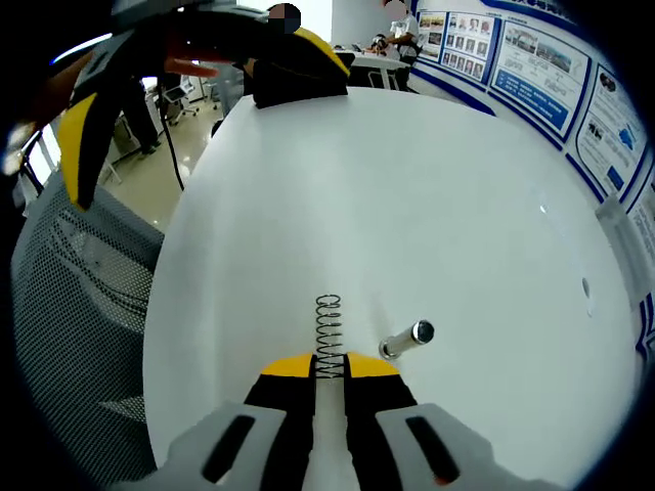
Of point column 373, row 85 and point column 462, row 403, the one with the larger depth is point column 373, row 85.
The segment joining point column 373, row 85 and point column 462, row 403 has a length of 246.3 centimeters.
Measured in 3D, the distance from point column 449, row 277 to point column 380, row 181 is 13.4 centimeters.
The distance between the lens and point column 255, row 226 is 19.8 centimeters.
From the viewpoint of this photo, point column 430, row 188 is 23.7 centimeters away.
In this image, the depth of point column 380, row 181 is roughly 23.8 centimeters.
